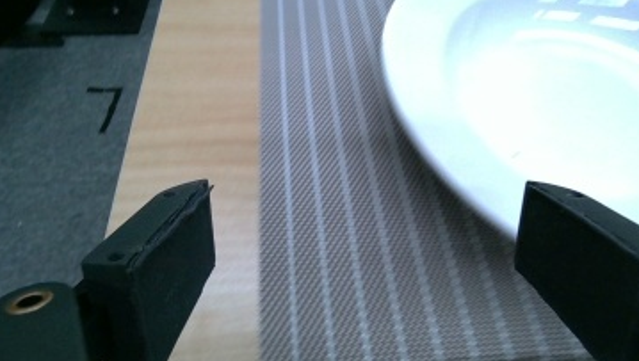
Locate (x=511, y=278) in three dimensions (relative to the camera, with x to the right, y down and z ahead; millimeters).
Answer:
(78, 40, 155)

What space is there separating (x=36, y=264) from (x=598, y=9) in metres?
1.033

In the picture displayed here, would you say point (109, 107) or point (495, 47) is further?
point (109, 107)

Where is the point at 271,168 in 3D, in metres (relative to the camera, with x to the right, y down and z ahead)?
(-0.023, -0.006, 0.184)

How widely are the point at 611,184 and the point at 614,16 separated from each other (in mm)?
104

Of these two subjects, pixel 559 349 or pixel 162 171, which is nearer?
pixel 559 349

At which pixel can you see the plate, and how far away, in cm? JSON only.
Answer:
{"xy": [577, 80], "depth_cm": 19.9}

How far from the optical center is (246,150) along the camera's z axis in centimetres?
18.9

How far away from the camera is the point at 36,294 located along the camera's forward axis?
0.062 meters

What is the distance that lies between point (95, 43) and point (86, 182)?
0.531m

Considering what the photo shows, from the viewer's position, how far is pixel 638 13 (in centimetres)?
20.2

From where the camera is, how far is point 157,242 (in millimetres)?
70

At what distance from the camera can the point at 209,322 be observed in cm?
14.8

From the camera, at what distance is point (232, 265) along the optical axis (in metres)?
0.160

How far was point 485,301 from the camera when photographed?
0.150 m

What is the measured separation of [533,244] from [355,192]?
96mm

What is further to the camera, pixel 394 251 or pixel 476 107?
pixel 476 107

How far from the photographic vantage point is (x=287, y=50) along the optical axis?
226 millimetres
